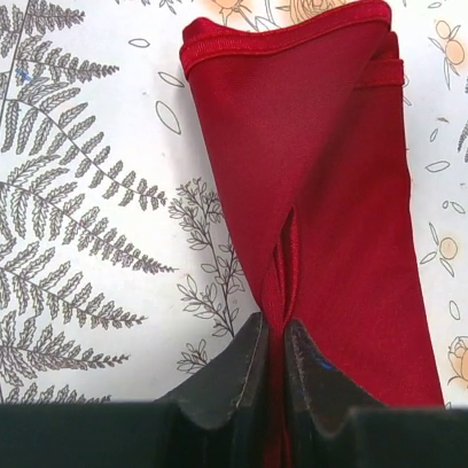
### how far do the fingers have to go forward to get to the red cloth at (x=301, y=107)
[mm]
46 millimeters

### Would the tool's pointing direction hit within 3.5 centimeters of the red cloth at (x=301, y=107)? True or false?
false

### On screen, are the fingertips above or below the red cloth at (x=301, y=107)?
below

